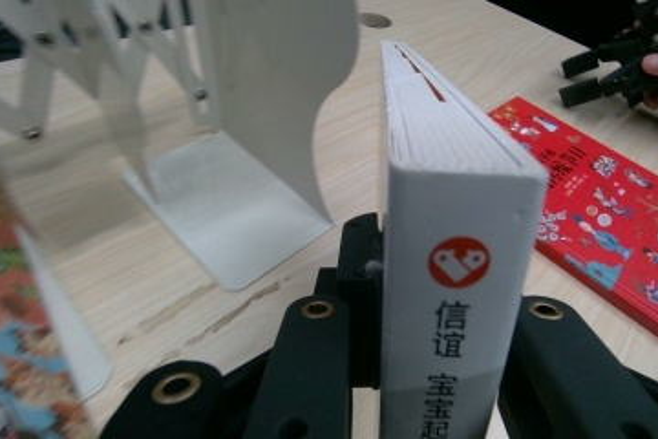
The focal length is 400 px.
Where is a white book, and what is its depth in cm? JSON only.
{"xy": [468, 180], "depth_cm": 4.6}
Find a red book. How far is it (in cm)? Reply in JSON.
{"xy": [647, 244], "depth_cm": 30.6}
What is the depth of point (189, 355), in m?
0.21
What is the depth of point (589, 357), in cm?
6.0
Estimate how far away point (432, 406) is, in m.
0.07
